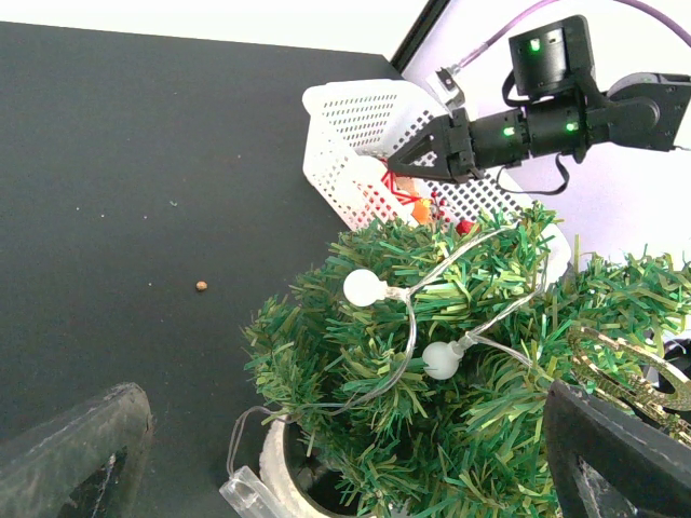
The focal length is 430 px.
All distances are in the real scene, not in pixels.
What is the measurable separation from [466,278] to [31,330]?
0.311 metres

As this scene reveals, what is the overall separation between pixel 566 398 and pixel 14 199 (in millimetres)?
428

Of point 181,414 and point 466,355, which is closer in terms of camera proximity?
point 466,355

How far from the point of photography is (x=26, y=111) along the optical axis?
1.331 feet

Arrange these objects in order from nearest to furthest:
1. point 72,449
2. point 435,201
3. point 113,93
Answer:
1. point 72,449
2. point 113,93
3. point 435,201

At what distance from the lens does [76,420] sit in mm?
73

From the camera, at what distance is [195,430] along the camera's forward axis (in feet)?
1.053

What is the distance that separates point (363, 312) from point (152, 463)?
0.218 metres

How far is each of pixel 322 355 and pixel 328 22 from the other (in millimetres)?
724

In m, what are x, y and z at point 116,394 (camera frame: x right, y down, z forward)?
(-0.046, 0.027, 0.084)

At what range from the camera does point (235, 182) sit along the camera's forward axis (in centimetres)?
49.0

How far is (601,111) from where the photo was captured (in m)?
0.382

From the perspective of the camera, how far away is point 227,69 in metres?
0.607

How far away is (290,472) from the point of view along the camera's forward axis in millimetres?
273

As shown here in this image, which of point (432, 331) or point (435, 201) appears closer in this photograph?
point (432, 331)

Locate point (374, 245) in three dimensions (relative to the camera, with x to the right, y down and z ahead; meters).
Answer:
(0.012, -0.007, 0.195)

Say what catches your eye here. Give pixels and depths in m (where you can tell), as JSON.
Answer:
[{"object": "gold ornament", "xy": [636, 379]}, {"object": "tree", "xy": [432, 432], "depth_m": 0.170}]

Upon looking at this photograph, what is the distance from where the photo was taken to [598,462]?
76mm
